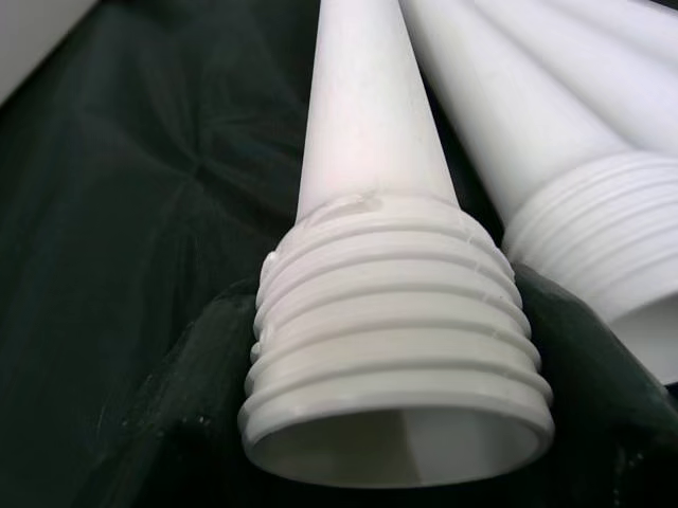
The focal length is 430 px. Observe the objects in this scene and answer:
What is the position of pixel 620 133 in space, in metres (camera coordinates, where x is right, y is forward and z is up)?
(0.065, 0.098, 0.025)

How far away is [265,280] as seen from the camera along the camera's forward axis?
0.235ft

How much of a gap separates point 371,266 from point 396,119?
47 mm

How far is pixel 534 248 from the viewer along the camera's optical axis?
84 millimetres

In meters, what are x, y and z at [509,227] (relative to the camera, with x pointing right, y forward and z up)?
(0.039, 0.096, 0.004)

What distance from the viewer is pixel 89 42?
208mm

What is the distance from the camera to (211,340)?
0.216ft

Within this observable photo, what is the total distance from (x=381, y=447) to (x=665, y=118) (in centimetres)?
9.4

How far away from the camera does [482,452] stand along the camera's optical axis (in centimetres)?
7.1

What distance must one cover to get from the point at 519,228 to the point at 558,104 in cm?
3.8

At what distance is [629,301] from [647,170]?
0.084ft

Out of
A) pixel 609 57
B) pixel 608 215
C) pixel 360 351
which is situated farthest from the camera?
pixel 609 57

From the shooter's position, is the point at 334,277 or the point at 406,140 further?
the point at 406,140

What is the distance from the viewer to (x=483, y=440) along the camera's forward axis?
0.071m

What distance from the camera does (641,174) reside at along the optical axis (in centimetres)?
7.7

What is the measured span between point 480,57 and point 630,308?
91mm

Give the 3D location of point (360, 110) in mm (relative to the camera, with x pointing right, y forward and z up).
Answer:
(5, 98, 31)

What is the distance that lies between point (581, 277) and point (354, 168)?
1.78 inches

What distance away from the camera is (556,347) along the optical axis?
0.063 meters

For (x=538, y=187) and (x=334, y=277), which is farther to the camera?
(x=538, y=187)

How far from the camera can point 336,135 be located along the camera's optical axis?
0.095m

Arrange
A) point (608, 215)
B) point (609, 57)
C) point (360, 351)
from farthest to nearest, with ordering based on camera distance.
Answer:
point (609, 57), point (608, 215), point (360, 351)

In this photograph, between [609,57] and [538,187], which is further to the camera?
[609,57]
